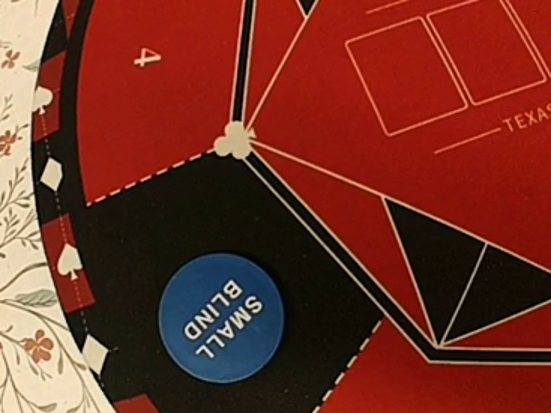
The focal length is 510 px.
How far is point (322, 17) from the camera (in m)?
0.202
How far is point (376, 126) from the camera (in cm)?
19.0
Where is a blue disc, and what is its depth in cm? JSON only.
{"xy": [222, 307], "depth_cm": 18.9}
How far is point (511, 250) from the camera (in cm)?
17.3
